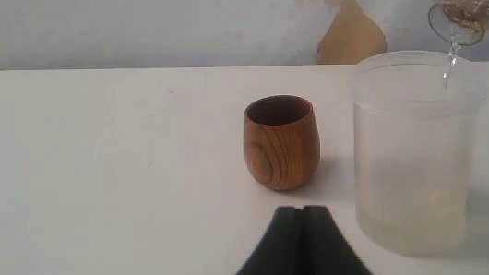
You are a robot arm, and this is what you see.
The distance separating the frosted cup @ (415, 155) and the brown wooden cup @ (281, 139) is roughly 127 mm.
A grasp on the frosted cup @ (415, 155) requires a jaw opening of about 85 mm.
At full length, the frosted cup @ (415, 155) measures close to 164 mm.
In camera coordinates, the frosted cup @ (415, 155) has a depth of 318 mm.
